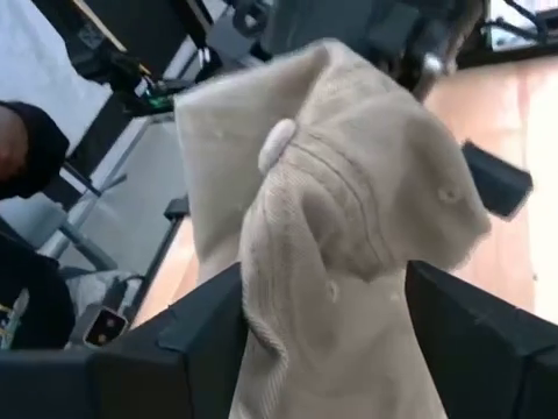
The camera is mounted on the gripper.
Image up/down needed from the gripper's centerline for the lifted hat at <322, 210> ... up
